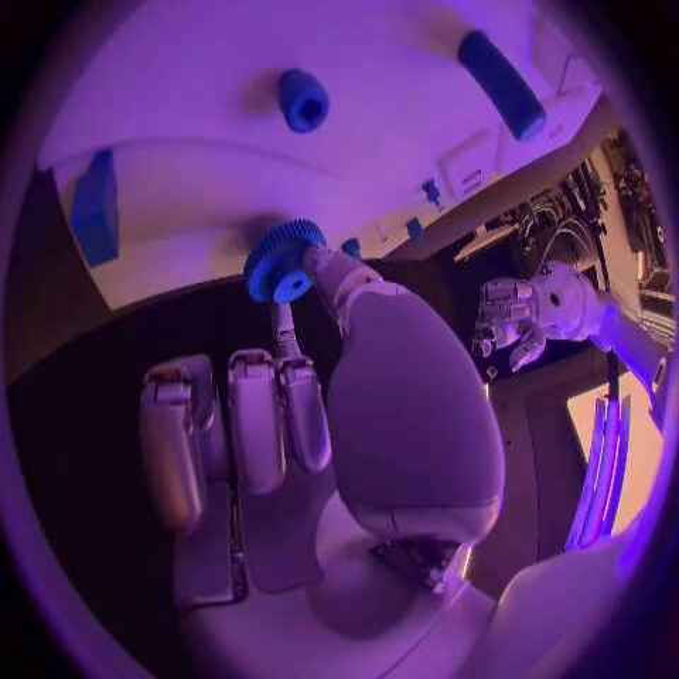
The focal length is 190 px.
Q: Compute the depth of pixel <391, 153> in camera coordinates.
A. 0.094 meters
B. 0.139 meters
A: A. 0.094 meters
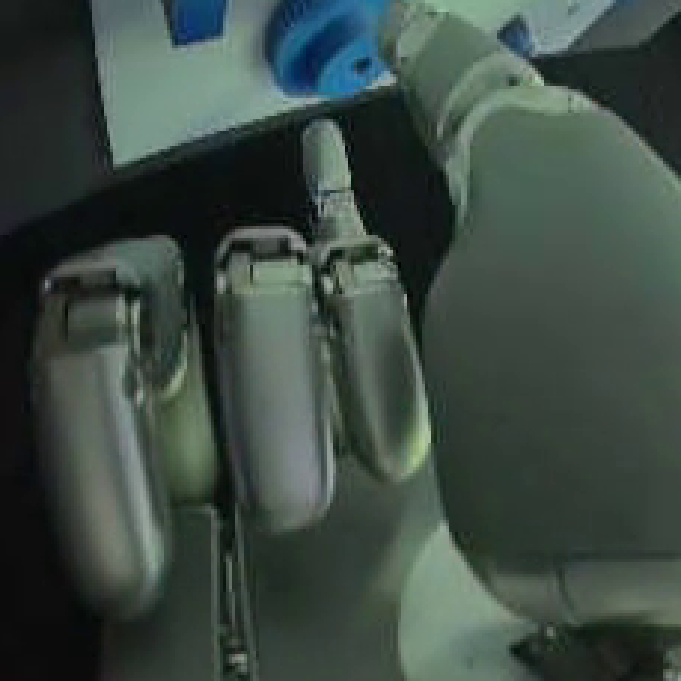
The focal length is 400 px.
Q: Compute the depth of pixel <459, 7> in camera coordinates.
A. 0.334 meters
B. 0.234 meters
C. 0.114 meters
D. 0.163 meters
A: D. 0.163 meters
